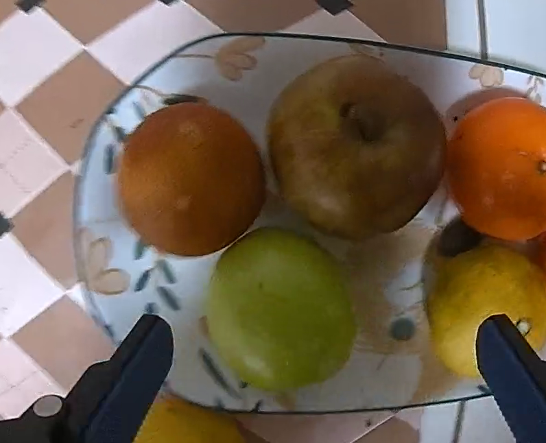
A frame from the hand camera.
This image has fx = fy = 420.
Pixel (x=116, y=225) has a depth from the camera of 17.1 centimetres.
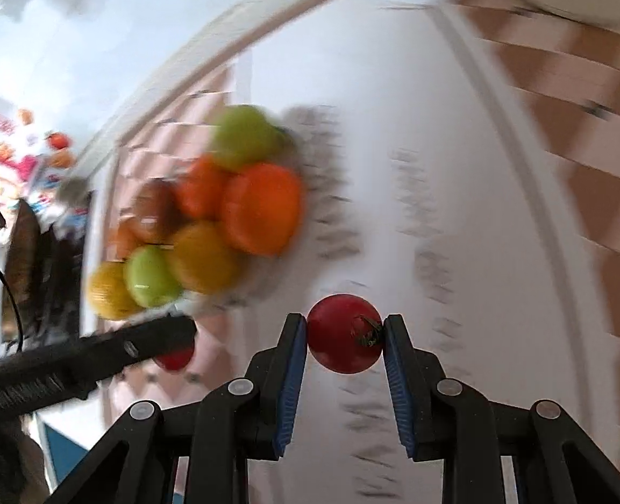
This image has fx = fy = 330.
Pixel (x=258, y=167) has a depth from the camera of 20.9 centimetres.
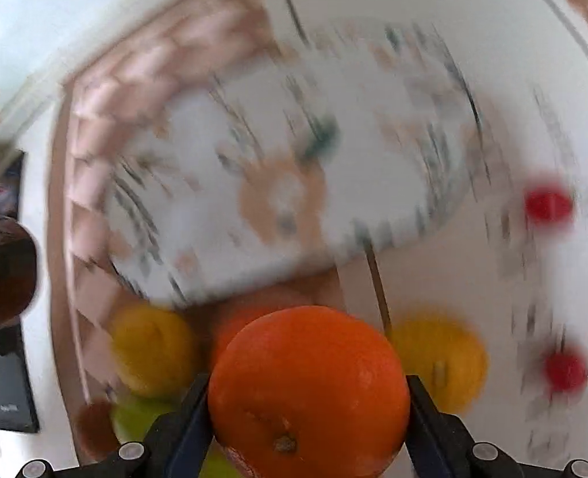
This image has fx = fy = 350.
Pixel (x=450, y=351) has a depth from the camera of 13.9 centimetres.
